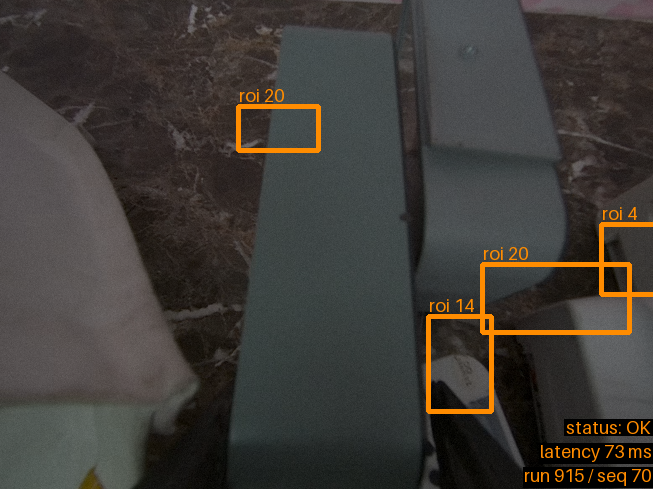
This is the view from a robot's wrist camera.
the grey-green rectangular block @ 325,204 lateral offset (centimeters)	left: 0.3
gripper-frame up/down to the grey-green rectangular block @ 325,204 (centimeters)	up: 6.1
